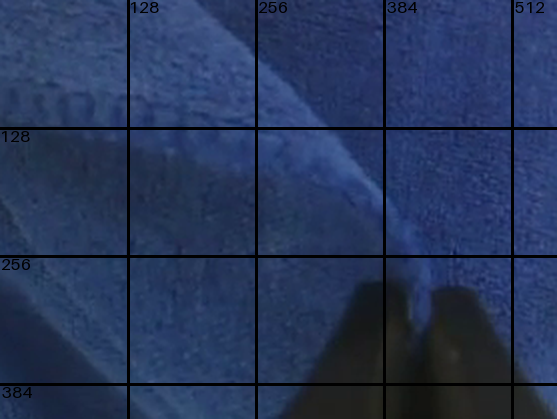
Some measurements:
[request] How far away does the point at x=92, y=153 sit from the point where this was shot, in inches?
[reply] 6.4
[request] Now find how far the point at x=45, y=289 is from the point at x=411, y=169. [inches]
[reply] 2.7
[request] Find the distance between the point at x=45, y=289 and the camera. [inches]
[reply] 7.2
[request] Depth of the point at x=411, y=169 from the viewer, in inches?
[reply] 7.3
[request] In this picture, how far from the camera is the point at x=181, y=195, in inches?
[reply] 6.3
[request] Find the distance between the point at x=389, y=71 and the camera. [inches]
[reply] 7.3
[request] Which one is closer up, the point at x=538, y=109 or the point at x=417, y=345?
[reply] point at x=417, y=345
